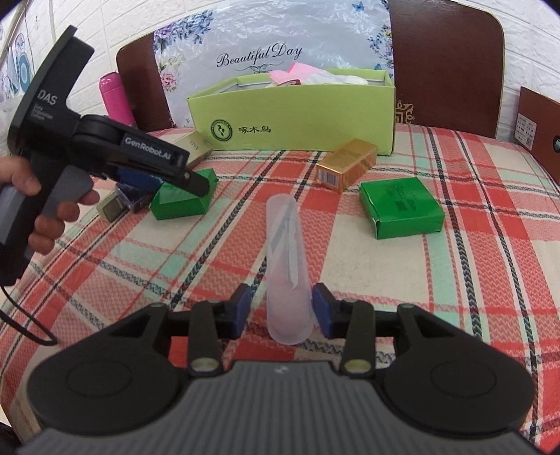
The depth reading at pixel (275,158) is 32.5 cm.
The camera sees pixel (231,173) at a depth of 31.0 cm.
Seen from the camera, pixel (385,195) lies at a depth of 21.3 cm.
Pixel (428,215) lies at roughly 18.5 cm from the camera.
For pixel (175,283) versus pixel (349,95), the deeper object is pixel (349,95).
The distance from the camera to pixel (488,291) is 14.1 cm.
